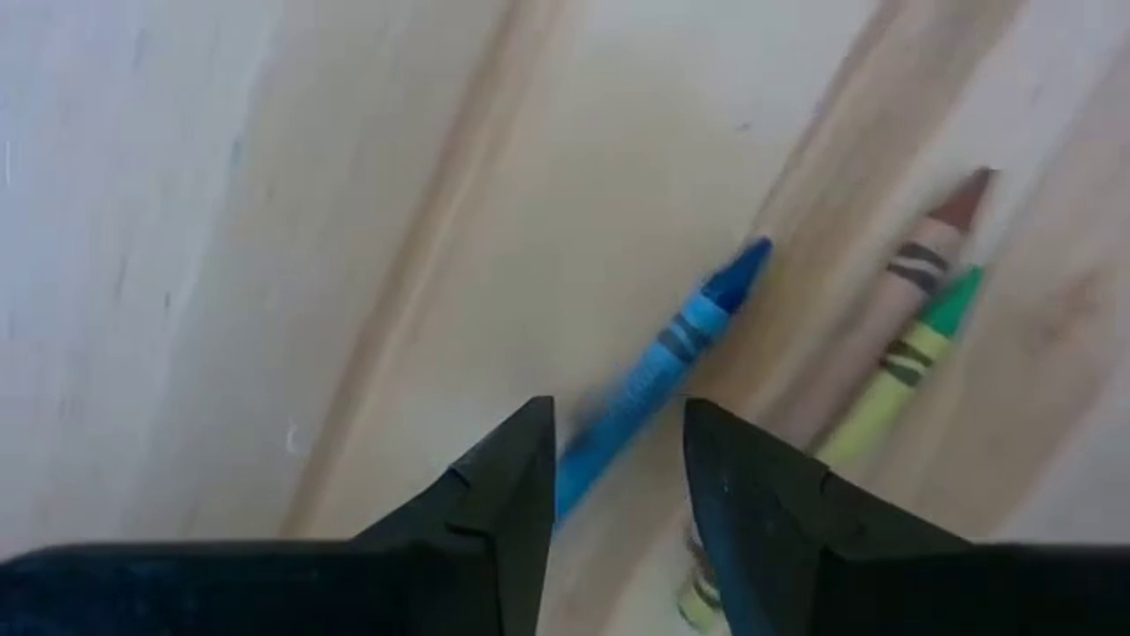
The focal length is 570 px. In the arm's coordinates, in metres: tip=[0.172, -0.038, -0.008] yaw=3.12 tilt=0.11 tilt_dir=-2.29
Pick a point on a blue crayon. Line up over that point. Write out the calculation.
Blue crayon: pixel (662, 382)
Where the gripper would land: (622, 422)
Offset right in the image: about 0.007 m
Offset up in the image: about 0.008 m
Image right, in the arm's axes = (cos(yaw), sin(yaw)) = (cos(3.12), sin(3.12)) = (-1.000, 0.022)
Image up, in the arm's axes = (-sin(yaw), cos(yaw)) = (-0.022, -1.000)
Move = offset right * image right + offset up * image up = 0.007 * (-1.000, 0.022) + 0.008 * (-0.022, -1.000) = (-0.007, -0.008) m
Goal = tip + move = (0.172, -0.038) + (-0.007, -0.008) = (0.165, -0.046) m
Distance to move = sqrt((-0.007)^2 + (-0.008)^2) = 0.011 m
Lined up to begin with (within 0.02 m)? 0.011 < 0.02, so yes
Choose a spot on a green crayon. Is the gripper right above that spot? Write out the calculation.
Green crayon: pixel (901, 361)
Where the gripper would land: (622, 422)
Offset right in the image: about 0.054 m
Offset up in the image: about 0.011 m
Image right, in the arm's axes = (cos(yaw), sin(yaw)) = (cos(3.12), sin(3.12)) = (-1.000, 0.022)
Image up, in the arm's axes = (-sin(yaw), cos(yaw)) = (-0.022, -1.000)
Move = offset right * image right + offset up * image up = 0.054 * (-1.000, 0.022) + 0.011 * (-0.022, -1.000) = (-0.054, -0.010) m
Goal = tip + move = (0.172, -0.038) + (-0.054, -0.010) = (0.118, -0.048) m
Distance to move = sqrt((-0.054)^2 + (-0.010)^2) = 0.055 m
Lined up (within 0.02 m)? 0.055 >= 0.02, so no
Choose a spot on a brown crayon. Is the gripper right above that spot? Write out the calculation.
Brown crayon: pixel (927, 265)
Where the gripper would land: (622, 422)
Offset right in the image: about 0.057 m
Offset up in the image: about 0.029 m
Image right, in the arm's axes = (cos(yaw), sin(yaw)) = (cos(3.12), sin(3.12)) = (-1.000, 0.022)
Image up, in the arm's axes = (-sin(yaw), cos(yaw)) = (-0.022, -1.000)
Move = offset right * image right + offset up * image up = 0.057 * (-1.000, 0.022) + 0.029 * (-0.022, -1.000) = (-0.058, -0.028) m
Goal = tip + move = (0.172, -0.038) + (-0.058, -0.028) = (0.114, -0.066) m
Distance to move = sqrt((-0.058)^2 + (-0.028)^2) = 0.064 m
Lined up (within 0.02 m)? 0.064 >= 0.02, so no
